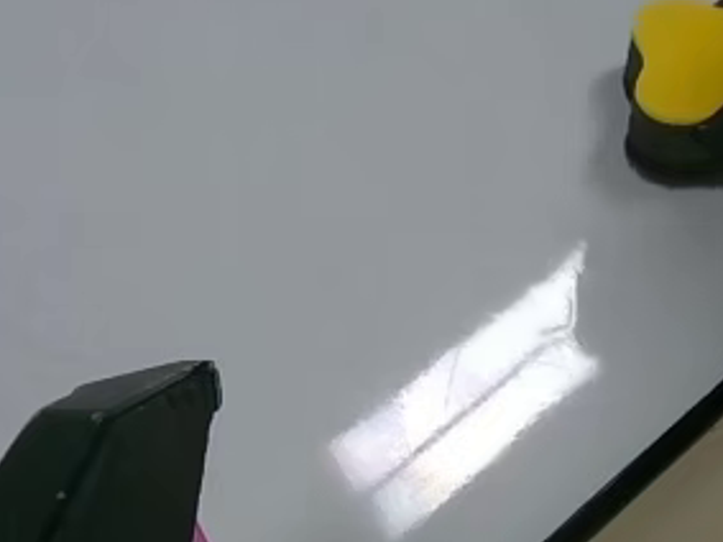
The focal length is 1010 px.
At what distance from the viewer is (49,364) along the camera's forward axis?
185mm

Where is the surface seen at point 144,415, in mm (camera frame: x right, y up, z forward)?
(-18, -12, 85)

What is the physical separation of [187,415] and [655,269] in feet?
0.459

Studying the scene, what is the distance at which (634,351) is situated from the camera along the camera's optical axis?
202 millimetres

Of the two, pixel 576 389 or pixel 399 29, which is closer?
pixel 576 389

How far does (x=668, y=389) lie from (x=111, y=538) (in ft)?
0.483

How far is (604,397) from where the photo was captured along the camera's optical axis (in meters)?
0.197

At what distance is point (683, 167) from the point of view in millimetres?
214

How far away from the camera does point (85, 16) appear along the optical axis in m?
0.223

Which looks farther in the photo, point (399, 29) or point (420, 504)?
point (399, 29)

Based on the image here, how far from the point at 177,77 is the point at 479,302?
79 mm

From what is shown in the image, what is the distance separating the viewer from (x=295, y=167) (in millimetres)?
212

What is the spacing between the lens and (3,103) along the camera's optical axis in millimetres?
210

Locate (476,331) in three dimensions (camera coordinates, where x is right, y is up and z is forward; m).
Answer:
(0.023, -0.012, 0.200)

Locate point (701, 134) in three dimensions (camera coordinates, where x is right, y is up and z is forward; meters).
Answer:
(0.069, 0.028, 0.201)

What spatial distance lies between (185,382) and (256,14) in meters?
0.149

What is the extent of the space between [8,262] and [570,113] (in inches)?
4.81

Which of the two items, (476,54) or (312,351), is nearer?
(312,351)

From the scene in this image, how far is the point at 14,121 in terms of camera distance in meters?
0.208

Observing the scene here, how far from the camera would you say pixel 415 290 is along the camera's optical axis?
20.2cm

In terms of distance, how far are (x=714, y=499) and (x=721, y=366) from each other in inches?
1.15
